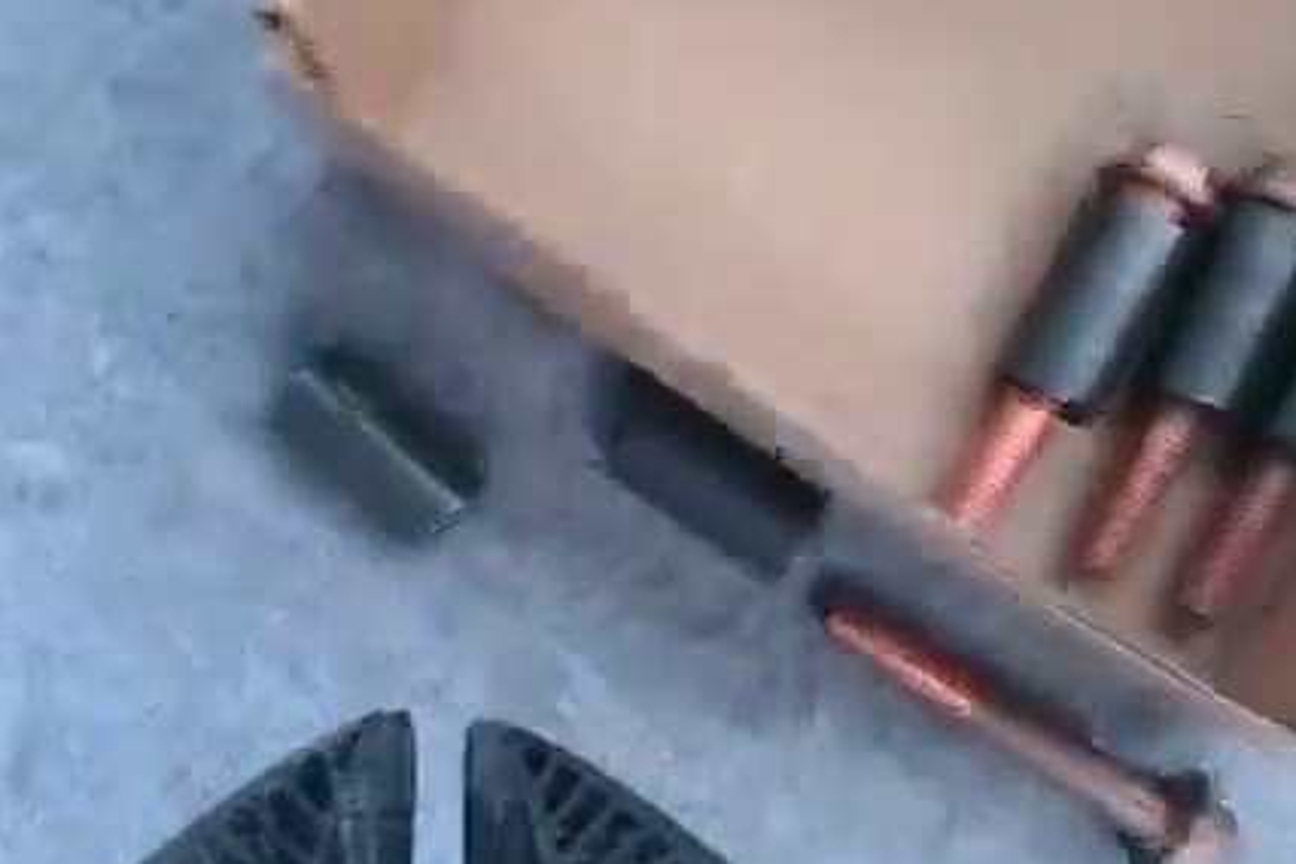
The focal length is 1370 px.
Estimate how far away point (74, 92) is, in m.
0.25
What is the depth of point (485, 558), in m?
0.24
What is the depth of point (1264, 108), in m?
0.24
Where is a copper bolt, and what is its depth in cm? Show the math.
Position in the image: (1166, 819)
Edges: (879, 672), (1230, 854)
Apparent size = sqrt((1230 - 879)^2 + (854 - 672)^2) = 395 px
Actual size ≈ 6.7 cm
Distance from the camera = focal length * actual size / apparent size = 1370 * 6.7 / 395 = 23.2 cm
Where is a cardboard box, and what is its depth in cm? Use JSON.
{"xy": [786, 53], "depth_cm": 24.3}
